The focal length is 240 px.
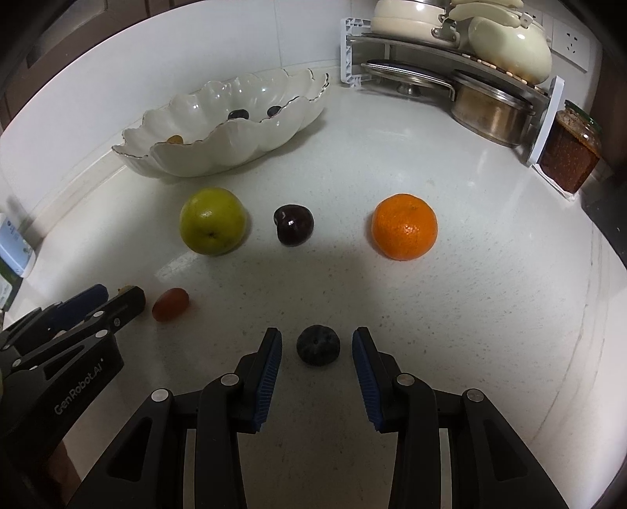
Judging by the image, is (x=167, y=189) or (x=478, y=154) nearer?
(x=167, y=189)

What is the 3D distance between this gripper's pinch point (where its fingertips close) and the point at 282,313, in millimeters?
28

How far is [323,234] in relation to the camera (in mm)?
175

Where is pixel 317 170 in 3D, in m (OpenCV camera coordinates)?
(0.001, -0.097, 0.223)

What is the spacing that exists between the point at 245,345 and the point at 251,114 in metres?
0.34

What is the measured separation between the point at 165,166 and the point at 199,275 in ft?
0.38

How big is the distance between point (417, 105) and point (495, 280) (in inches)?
15.20

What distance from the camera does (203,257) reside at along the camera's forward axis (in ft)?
0.56

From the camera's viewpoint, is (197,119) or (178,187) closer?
(178,187)

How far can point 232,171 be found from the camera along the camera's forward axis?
23.3cm

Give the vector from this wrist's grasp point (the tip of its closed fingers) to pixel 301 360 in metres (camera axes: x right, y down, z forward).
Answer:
(-0.009, 0.014, -0.003)

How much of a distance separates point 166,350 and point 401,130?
1.163 feet

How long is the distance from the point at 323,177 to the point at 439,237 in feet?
0.38

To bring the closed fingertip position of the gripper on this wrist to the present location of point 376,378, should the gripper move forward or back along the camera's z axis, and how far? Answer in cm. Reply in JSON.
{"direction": "back", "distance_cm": 5.1}

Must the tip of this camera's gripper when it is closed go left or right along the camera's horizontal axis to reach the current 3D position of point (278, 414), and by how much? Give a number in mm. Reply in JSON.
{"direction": "left", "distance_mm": 21}

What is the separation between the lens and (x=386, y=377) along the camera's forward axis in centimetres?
7.9

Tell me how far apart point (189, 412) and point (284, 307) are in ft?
0.29

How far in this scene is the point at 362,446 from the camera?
0.320 ft

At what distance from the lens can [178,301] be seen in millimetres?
138

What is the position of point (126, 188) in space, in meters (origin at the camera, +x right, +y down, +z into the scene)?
(-0.270, -0.114, 0.249)

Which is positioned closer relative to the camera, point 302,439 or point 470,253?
point 302,439

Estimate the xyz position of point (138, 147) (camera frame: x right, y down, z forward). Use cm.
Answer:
(-24.0, -16.3, 22.8)

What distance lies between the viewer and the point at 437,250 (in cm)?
16.3

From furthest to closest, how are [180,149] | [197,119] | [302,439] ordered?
[197,119] → [180,149] → [302,439]

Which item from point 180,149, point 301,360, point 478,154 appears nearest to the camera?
point 301,360

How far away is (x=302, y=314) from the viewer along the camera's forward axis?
14.2 cm

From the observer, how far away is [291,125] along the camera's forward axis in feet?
0.66
